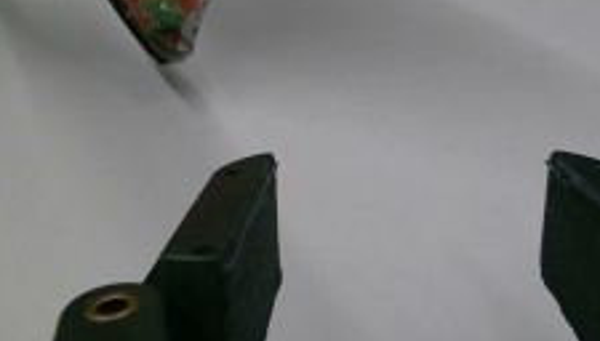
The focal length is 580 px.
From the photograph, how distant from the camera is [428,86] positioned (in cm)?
27.8

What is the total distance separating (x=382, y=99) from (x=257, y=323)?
0.199m

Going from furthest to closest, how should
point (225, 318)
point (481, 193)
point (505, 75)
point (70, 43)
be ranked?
point (70, 43) → point (505, 75) → point (481, 193) → point (225, 318)

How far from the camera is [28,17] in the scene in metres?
0.354

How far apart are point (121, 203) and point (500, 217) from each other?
0.142 m

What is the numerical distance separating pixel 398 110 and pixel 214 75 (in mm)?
95

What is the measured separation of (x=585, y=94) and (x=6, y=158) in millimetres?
260

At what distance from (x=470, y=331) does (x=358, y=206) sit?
0.211 ft

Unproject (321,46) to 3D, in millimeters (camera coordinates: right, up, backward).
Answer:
(12, 67, -313)

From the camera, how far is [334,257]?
7.90 inches

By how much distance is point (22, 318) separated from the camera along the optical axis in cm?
19.0

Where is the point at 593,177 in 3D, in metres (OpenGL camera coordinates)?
(0.047, -0.001, -0.089)

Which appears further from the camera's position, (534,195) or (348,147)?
(348,147)

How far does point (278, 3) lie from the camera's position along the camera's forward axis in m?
0.355

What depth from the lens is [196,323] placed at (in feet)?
0.235

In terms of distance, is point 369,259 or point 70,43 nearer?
point 369,259

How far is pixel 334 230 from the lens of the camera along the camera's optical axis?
0.210 meters

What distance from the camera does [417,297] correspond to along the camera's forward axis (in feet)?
0.608

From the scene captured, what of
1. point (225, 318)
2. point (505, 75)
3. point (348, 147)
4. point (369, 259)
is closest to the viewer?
point (225, 318)

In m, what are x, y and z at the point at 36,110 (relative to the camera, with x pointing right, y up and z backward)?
(-0.120, 0.028, -0.278)

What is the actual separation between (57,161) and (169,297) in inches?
7.77

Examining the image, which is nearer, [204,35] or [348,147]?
[348,147]

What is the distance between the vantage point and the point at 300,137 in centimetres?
25.3
